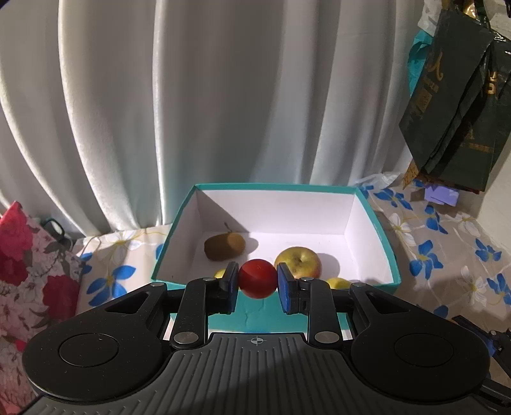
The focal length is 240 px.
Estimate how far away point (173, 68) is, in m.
0.30
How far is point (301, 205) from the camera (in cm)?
41.3
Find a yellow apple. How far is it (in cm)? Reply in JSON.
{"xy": [299, 262], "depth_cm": 32.6}
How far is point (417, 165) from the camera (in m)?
0.39
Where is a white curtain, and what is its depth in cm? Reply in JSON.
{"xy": [224, 96], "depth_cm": 37.7}
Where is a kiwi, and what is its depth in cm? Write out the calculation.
Pixel: (224, 246)
Endpoints: (204, 251), (245, 242)
Apparent size = √((245 - 204)² + (251 - 242)²) = 42 px
Real size ≈ 7.2 cm
Distance from the camera = focal length × real size / apparent size = 240 × 7.2 / 42 = 41.1 cm
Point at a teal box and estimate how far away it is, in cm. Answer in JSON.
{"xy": [275, 314], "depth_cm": 26.0}
